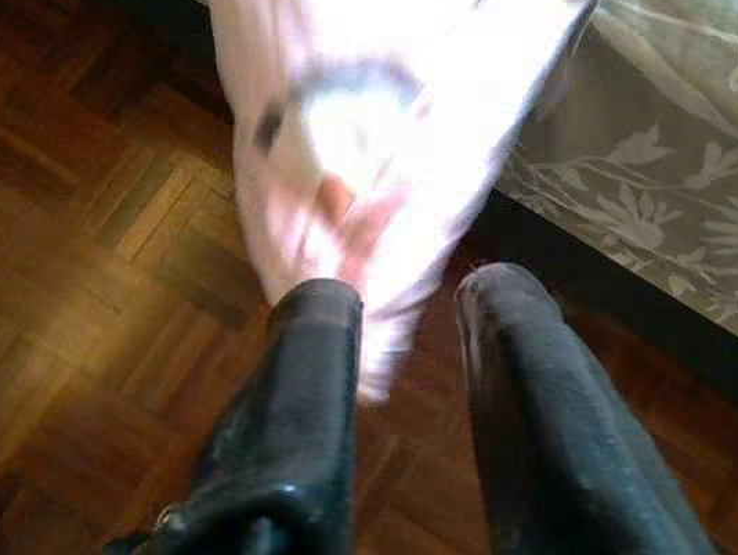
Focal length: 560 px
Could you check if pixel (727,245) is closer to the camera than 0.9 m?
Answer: yes
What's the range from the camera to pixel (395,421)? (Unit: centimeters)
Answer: Close to 71.5 cm.
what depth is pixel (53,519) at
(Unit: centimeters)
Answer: The camera is 65.3 cm from pixel (53,519).
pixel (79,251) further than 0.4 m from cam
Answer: yes
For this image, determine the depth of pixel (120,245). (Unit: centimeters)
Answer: I'd estimate 68.8 cm.
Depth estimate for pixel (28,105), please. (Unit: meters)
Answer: I'd estimate 0.694 m.
